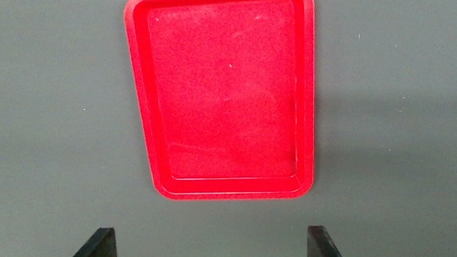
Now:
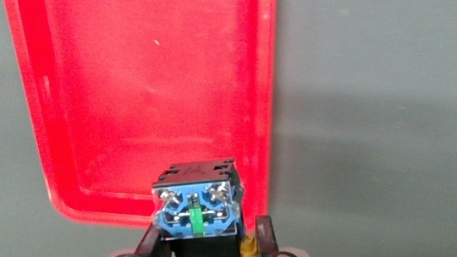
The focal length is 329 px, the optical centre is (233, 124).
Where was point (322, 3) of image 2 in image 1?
[343, 32]
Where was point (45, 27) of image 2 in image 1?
[151, 61]
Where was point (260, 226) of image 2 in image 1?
on the gripper
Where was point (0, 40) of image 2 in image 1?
[118, 72]
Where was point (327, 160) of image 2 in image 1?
[354, 139]
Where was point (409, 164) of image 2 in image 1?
[413, 137]
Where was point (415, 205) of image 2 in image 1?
[421, 168]
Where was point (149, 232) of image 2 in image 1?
on the gripper
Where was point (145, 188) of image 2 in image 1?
[222, 171]
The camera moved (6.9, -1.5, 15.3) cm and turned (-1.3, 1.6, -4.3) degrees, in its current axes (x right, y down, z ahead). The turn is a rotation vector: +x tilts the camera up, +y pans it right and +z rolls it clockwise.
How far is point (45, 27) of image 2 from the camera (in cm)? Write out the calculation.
Match in image 1: (151, 61)
Lens distortion: small
Without the rotation = (151, 61) rotated by (1.3, -1.6, 4.3) degrees = (146, 46)
Disparity in x = 146 - 45 = 101 px
Pixels from centre = 146 - 233 = -87 px
Depth = (focal length * move right - pixels from centre * move ahead) / disparity = (329 * 6.9 - (-87) * 15.3) / 101 = (2270.1 - (-1331.1)) / 101 = 3601.2 / 101 = 35.7 cm
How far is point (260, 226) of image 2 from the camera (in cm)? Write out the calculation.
Match in image 1: it moves with the camera, so can't triangulate
Depth by eye ~ 14.7 cm
